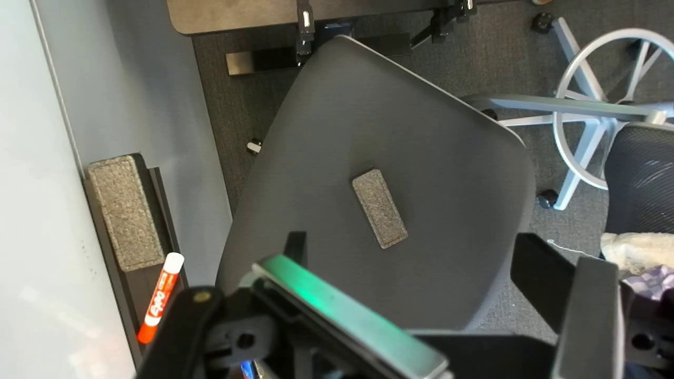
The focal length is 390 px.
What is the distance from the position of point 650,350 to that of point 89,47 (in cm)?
62.9

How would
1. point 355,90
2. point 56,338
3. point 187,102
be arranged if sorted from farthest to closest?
point 187,102 > point 355,90 > point 56,338

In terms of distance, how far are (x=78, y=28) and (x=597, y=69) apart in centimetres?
148.5

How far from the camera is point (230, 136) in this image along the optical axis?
130.8 centimetres

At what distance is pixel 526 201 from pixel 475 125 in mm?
157

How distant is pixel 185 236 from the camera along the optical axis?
799 millimetres

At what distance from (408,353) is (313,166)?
0.55 metres

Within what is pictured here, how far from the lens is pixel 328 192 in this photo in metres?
0.63

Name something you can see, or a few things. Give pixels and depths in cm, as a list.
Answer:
- orange-red marker [160,295]: 45.2 cm
- chair seat [448,157]: 62.7 cm

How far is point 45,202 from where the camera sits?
0.36 metres

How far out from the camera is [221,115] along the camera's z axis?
1.29 m

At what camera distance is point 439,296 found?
665mm

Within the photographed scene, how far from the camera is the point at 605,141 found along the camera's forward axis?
4.062 feet

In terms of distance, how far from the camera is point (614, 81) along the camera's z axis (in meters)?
1.33

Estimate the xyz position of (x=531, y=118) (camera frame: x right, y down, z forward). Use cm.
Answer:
(64.0, -24.2, 127.9)

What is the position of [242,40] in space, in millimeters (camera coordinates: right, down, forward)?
(-310, -491, 1253)

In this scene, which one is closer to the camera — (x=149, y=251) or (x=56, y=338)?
(x=56, y=338)

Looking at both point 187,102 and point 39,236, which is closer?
point 39,236
